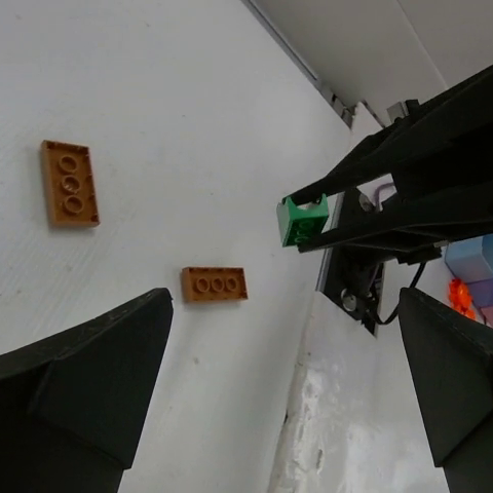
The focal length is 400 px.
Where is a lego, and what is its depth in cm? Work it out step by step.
Position in the image: (65, 161)
Opposite edges: (45, 187), (92, 180)
Size in the image = sqrt((92 - 45)^2 + (187 - 180)^2) = 48 px
Real size: about 3.3 cm
Distance from the camera = focal length * real size / size in the image = 400 * 3.3 / 48 = 27.5 cm
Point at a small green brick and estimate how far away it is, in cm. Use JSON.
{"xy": [300, 223], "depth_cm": 16.1}
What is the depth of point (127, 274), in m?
0.317
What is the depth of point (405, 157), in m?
0.157
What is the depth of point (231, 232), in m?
0.408
